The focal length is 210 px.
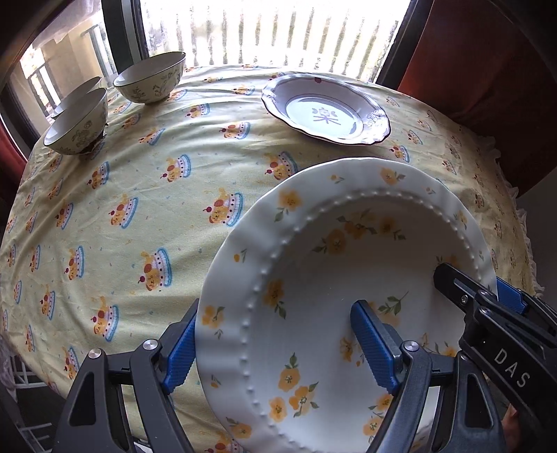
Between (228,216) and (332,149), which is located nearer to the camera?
(228,216)

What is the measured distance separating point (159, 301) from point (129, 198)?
0.12 m

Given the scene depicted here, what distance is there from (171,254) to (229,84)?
294 mm

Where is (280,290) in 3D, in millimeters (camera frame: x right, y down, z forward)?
(0, 23, 102)

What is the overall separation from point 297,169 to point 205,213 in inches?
4.18

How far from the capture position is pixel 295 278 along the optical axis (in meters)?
0.11

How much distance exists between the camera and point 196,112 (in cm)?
24.5

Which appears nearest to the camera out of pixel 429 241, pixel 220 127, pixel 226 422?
pixel 226 422

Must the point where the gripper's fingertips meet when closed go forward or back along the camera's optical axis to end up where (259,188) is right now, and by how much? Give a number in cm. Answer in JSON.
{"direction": "forward", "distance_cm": 7.6}

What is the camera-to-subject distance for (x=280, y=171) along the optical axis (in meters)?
0.22

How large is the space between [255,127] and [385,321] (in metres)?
0.25

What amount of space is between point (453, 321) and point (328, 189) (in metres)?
0.12

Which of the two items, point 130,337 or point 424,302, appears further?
point 130,337

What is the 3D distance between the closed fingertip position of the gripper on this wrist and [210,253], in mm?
81

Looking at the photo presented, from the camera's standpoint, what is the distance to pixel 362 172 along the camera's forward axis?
0.336ft

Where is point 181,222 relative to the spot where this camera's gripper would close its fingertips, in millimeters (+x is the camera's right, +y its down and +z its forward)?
(-94, -55, 56)

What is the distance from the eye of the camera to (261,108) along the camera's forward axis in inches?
10.13

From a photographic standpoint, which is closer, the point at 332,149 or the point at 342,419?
the point at 342,419

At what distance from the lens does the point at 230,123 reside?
0.782 ft

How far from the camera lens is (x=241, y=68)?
1.002ft

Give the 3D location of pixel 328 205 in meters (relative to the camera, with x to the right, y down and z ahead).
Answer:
(0.023, -0.018, 0.099)

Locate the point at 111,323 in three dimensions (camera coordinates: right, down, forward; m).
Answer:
(-0.157, 0.074, 0.143)

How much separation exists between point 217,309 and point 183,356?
1.04 inches

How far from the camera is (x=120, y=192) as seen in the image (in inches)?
7.44

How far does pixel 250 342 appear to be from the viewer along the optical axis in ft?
0.28

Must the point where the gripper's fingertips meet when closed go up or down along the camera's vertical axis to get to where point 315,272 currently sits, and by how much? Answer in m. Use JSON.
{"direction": "up", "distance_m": 0.020}

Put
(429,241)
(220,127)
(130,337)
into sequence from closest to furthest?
(429,241) → (130,337) → (220,127)
